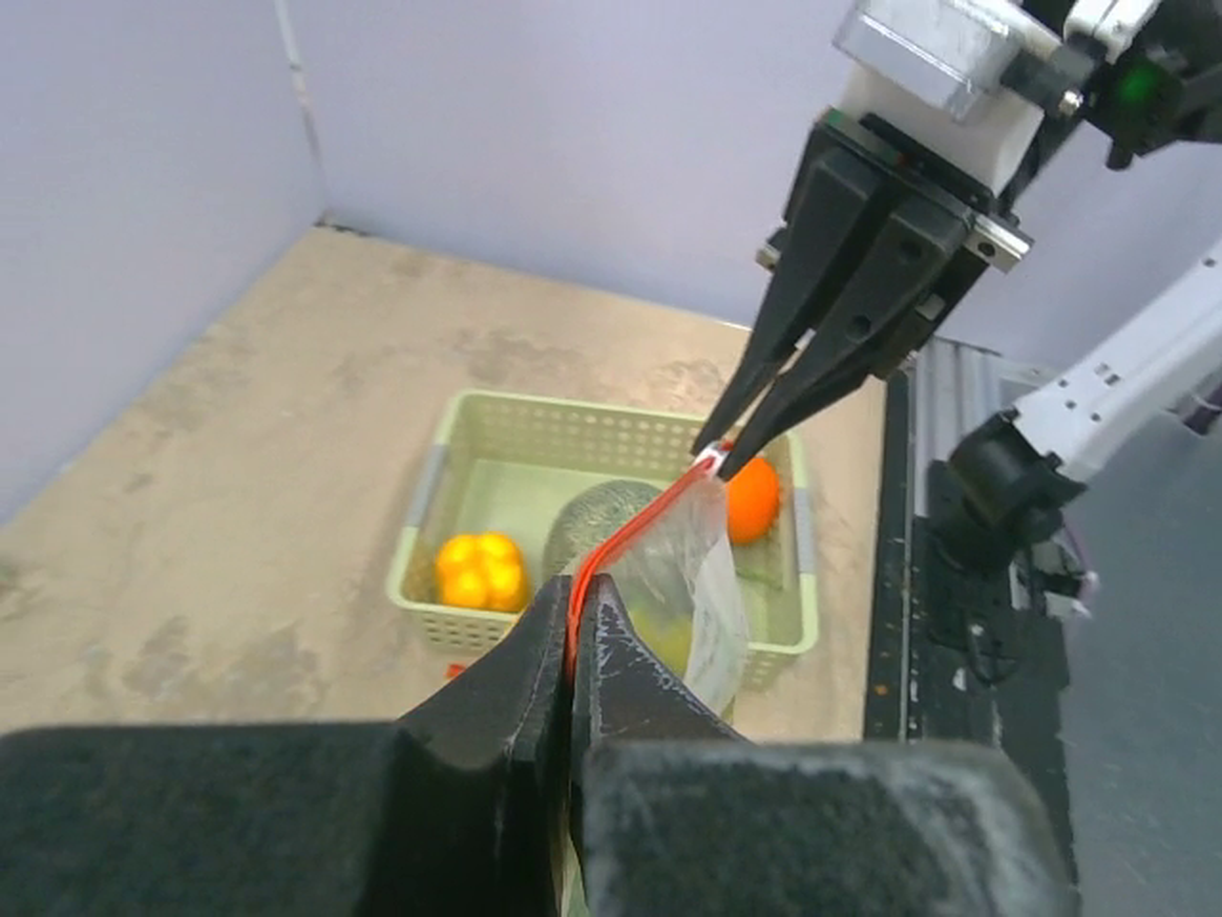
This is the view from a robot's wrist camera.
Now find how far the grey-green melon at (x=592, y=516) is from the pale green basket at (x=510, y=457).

19.2cm.

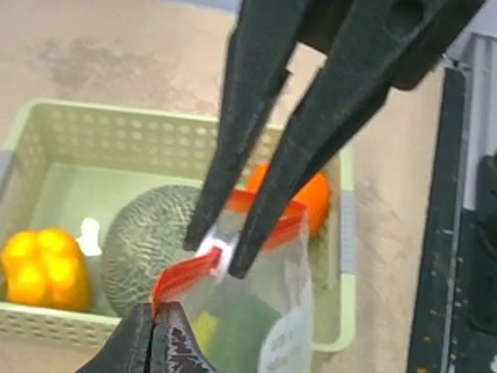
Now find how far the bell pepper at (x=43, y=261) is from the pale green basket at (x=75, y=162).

18.2cm.

